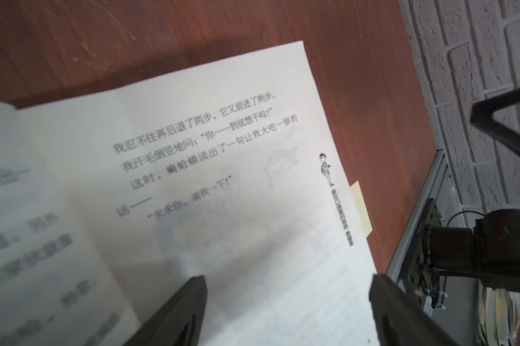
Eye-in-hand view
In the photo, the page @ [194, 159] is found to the left of the gripper.
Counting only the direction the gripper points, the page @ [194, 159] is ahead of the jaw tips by 38 millimetres.
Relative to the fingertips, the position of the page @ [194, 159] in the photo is higher.
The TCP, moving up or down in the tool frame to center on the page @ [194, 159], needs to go 36 millimetres up.
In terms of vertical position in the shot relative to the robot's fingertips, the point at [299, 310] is further down.
